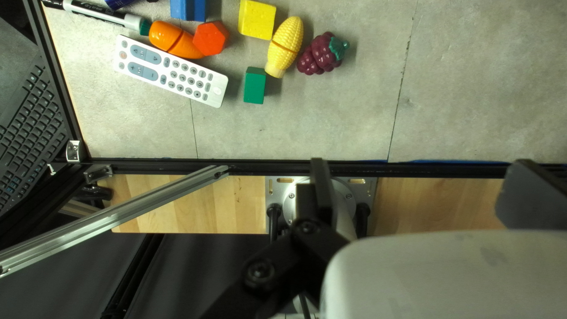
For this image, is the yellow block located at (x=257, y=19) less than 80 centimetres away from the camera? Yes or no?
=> yes
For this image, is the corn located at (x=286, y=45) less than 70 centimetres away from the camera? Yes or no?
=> yes
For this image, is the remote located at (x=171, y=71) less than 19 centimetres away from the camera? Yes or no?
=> no
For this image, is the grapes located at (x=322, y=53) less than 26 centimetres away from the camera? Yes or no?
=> no
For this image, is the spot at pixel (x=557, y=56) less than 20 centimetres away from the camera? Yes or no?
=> no
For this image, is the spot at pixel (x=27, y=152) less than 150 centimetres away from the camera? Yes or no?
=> yes
